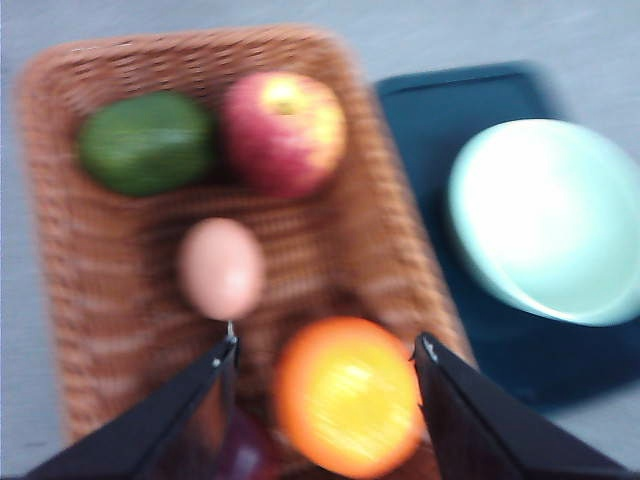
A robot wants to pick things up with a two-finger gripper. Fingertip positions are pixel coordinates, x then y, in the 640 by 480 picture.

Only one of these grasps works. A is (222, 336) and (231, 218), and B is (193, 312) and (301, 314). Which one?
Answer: A

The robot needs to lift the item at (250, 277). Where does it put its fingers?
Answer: [[165, 272], [274, 276]]

